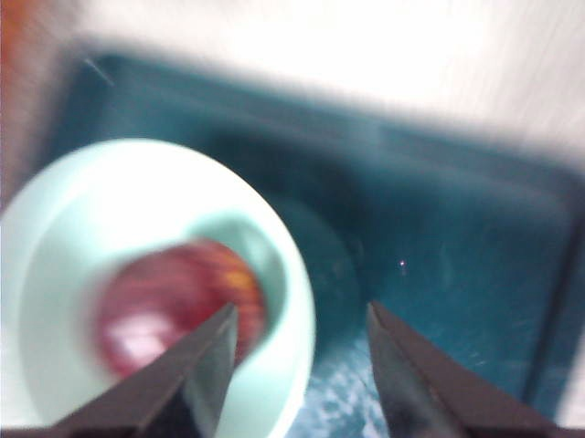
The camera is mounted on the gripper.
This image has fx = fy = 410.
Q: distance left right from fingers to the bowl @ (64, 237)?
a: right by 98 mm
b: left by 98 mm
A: b: left by 98 mm
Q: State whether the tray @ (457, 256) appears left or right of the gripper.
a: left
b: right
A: b: right
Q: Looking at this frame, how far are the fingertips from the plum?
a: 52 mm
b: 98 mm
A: a: 52 mm
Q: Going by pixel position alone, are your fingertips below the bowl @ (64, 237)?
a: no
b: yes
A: b: yes
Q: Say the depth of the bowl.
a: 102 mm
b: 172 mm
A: b: 172 mm
